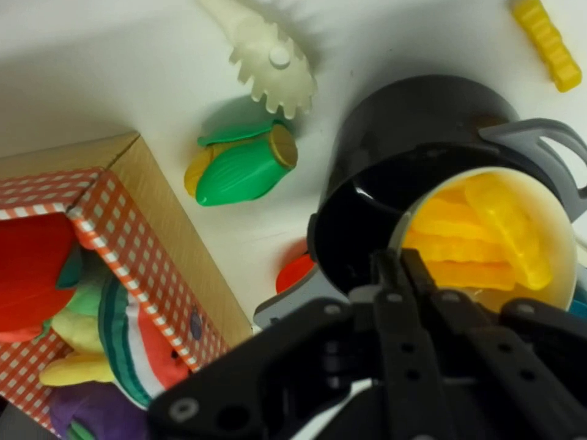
Not the pixel distance, the real one: how far is the point at (270, 98) from the point at (505, 333)? Use a full sentence. Taking depth into account, the point at (270, 98) and the point at (505, 333) are 18.1 centimeters apart.
Not the pixel distance, the real one: how far is the point at (318, 183) from the point at (82, 343)? Use a full sentence. Taking depth into account, the point at (318, 183) and the point at (82, 343) are 22.0 centimeters apart.
Not the pixel distance, the real one: how far is the point at (254, 73) from the point at (176, 120)? Use a full sentence. Taking depth into account, the point at (254, 73) and the point at (176, 120) are 7.1 centimeters apart.
Of the point at (254, 73) and the point at (242, 212), which one is farther from the camera? Use a full sentence. Checking the point at (242, 212) against the point at (254, 73), the farther from the camera turns out to be the point at (242, 212).
